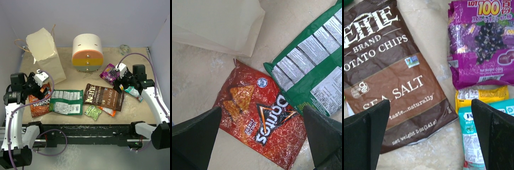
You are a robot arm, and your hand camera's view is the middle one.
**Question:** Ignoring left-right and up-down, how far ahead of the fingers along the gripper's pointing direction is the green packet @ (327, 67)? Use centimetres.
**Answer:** Approximately 14.4cm

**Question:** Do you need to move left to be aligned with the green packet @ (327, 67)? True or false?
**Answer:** False

